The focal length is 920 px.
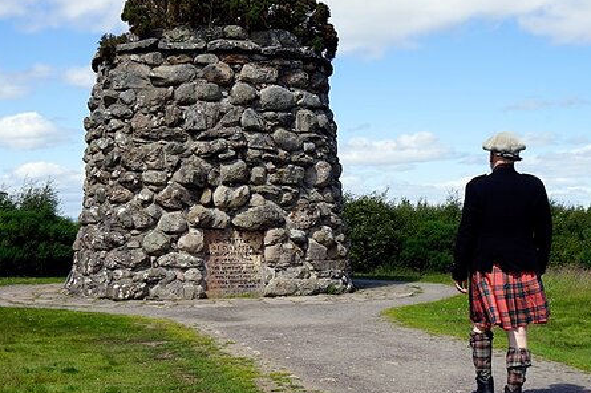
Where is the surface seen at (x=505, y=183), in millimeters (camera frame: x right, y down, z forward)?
(1797, -109, 7959)

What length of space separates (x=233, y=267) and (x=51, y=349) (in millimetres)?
8952

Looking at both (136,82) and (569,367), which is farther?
(136,82)

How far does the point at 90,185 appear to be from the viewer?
76.3 feet

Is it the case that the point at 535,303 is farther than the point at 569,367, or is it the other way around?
the point at 569,367

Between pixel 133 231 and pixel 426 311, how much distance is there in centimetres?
720

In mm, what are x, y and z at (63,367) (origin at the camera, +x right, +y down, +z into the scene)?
(-2749, 2018, 10836)

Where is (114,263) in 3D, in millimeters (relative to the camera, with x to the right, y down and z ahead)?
(-4163, 1545, 21141)

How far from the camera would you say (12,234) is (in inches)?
1130

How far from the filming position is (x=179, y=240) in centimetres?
2100

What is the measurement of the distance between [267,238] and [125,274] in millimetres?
3360

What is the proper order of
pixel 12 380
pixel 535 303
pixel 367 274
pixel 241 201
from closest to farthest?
pixel 535 303 < pixel 12 380 < pixel 241 201 < pixel 367 274

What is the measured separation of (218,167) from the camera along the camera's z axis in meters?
21.3

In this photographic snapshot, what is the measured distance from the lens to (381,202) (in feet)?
112

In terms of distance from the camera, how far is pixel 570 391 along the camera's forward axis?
9152mm

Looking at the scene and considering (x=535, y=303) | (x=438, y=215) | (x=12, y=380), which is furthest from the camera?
(x=438, y=215)

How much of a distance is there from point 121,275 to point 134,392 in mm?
12015

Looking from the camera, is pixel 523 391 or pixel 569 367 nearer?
pixel 523 391

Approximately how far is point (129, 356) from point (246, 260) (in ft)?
31.4

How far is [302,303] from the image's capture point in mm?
19613

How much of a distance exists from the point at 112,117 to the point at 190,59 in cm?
243

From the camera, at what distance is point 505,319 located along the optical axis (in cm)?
786

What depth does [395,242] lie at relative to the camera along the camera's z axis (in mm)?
33062
